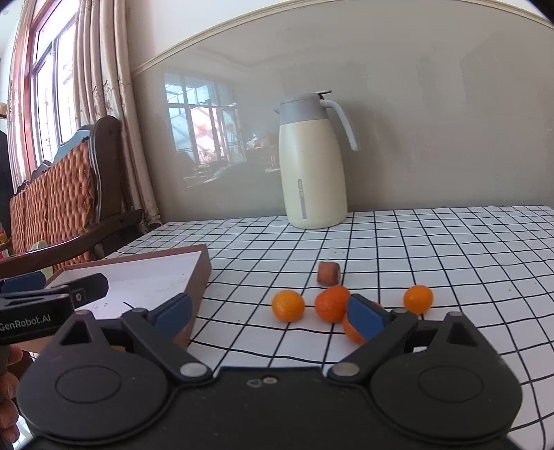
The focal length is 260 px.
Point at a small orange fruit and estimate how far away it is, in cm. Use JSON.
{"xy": [287, 303], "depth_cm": 25.4}
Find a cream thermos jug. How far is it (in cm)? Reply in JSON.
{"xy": [312, 172], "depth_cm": 47.5}
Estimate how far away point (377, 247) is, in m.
0.387
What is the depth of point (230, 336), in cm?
25.3
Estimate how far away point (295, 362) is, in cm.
20.7
